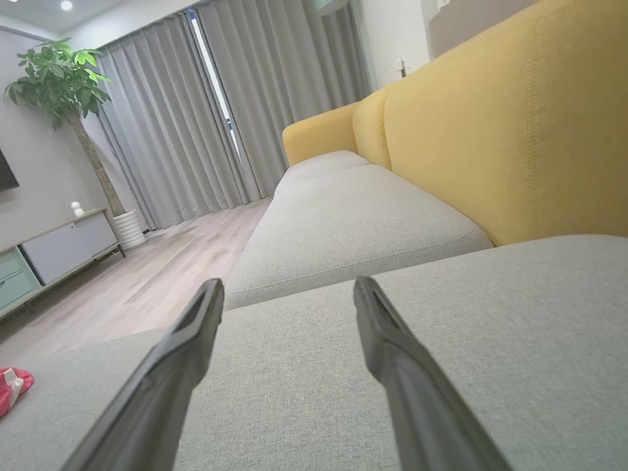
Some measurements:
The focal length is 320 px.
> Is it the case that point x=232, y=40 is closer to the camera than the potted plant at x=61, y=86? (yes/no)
No.
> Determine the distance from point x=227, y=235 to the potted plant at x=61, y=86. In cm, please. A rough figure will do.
197 centimetres.
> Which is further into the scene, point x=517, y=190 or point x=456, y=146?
Point x=456, y=146.
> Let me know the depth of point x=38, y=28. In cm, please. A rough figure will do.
294 centimetres.
